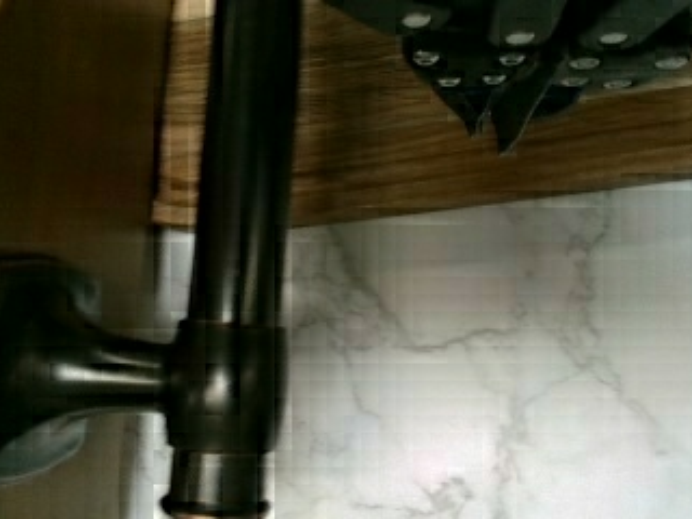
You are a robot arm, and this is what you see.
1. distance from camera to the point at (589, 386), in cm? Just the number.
21.7
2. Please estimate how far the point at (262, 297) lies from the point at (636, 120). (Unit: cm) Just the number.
13.7
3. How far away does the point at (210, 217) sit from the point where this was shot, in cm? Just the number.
15.3
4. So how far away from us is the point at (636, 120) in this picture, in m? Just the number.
0.211
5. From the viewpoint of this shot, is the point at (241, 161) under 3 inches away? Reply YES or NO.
NO
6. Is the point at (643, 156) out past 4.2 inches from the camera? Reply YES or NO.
YES
